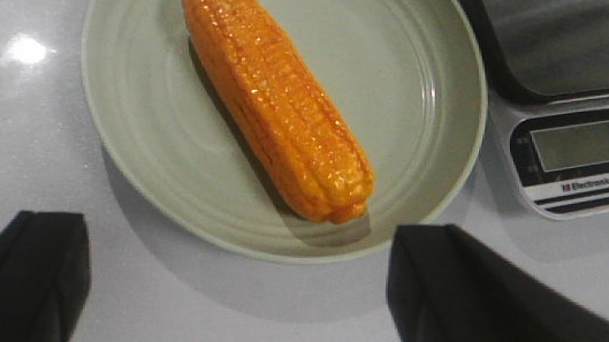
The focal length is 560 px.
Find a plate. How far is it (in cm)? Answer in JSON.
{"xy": [374, 21], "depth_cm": 31.3}
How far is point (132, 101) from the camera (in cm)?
26.8
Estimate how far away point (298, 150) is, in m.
0.238
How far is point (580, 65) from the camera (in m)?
0.290
